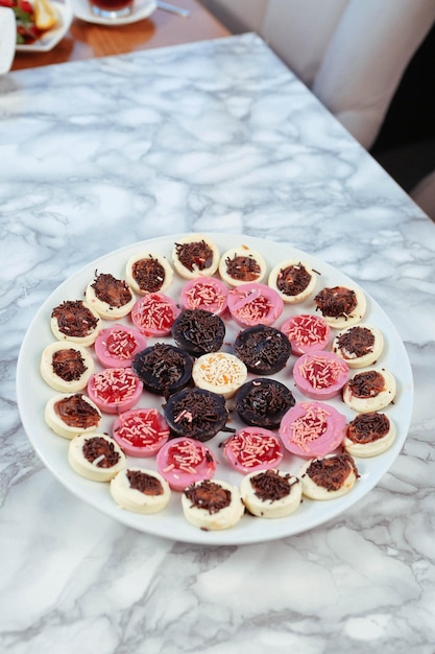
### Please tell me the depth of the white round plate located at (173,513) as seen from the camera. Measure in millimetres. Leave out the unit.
818

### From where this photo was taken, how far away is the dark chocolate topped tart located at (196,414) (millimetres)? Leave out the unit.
863

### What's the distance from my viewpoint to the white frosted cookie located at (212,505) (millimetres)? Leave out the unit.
806

